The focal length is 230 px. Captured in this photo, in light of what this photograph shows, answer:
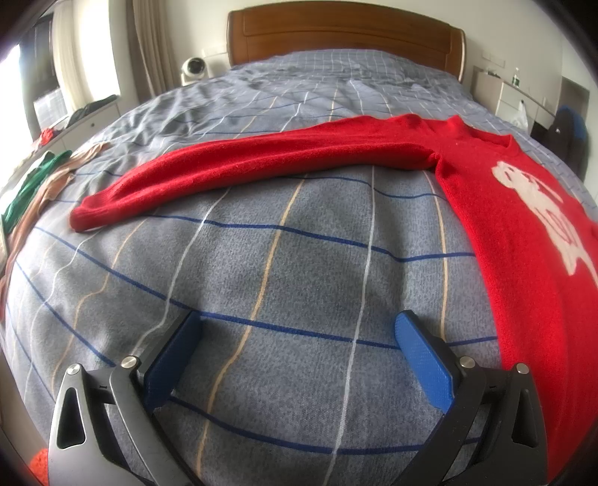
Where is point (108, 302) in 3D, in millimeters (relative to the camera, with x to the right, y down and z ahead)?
(-96, 28, 87)

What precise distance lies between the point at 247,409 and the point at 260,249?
0.071 meters

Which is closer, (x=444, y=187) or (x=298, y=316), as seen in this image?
(x=298, y=316)

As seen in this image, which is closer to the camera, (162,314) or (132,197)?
(162,314)

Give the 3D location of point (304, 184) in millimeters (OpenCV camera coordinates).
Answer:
(5, -40, 143)

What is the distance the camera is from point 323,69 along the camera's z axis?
0.878 meters

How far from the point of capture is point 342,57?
3.073 feet

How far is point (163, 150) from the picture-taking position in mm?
195

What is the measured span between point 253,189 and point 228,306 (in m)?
0.081

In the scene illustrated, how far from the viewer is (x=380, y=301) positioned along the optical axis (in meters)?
0.089

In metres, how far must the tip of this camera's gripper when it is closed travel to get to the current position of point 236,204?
0.071

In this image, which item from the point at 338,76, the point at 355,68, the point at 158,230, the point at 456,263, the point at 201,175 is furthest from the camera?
the point at 355,68

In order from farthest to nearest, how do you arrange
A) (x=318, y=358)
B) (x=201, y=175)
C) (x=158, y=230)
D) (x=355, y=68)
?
(x=355, y=68) > (x=201, y=175) > (x=158, y=230) > (x=318, y=358)

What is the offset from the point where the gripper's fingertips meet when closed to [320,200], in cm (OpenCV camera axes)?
(1.4, -6.3, 0.1)

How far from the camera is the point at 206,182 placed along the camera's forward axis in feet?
0.469

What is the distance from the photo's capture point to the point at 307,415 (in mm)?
62

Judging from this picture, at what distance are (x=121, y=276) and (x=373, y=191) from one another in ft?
0.517

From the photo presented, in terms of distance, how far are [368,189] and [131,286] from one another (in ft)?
0.486

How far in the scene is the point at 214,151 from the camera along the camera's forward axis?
16.8cm

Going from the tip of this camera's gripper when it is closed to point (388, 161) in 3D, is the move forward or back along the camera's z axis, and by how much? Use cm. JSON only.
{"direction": "forward", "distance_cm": 3.0}

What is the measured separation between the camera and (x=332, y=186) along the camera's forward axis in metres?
0.140

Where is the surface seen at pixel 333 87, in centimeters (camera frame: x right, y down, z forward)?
(8.5, -36.8, 43.1)

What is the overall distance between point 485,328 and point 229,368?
0.109 metres

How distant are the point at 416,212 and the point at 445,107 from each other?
0.565 metres

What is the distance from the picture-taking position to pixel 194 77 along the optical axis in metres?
1.369

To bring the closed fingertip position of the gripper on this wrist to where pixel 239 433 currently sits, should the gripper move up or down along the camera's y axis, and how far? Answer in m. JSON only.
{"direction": "down", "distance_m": 0.028}

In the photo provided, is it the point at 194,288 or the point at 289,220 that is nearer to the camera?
the point at 194,288
